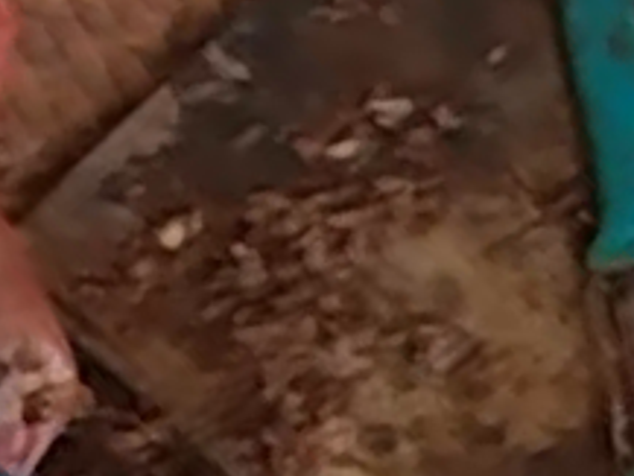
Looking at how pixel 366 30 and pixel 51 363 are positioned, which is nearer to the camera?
pixel 51 363

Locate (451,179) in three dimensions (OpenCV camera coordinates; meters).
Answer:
(0.033, -0.015, 0.416)

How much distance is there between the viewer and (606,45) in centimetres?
41.8

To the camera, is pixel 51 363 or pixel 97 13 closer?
pixel 51 363

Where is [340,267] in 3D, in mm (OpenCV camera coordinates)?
(6, 7, 402)

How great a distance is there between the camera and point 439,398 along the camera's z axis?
39.2cm

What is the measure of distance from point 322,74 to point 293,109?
0.040 feet

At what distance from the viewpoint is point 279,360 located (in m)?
0.392

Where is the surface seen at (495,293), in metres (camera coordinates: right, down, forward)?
(0.043, 0.013, 0.404)

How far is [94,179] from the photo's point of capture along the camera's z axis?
0.427 meters

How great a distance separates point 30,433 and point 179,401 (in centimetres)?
4.1

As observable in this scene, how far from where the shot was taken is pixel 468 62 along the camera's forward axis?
43.2 centimetres

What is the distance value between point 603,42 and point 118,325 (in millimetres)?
139

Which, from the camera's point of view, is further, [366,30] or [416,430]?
[366,30]

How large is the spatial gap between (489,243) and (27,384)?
0.115 m

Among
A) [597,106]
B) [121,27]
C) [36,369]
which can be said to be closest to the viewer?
[36,369]

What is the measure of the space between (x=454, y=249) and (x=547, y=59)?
0.195 feet

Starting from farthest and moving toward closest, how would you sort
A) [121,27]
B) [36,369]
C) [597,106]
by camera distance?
[121,27]
[597,106]
[36,369]

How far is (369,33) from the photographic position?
1.434 feet

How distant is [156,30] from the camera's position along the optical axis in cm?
46.8

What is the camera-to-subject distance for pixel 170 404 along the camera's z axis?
400 mm

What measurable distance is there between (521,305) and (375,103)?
0.216ft

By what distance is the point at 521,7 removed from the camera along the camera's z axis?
440mm
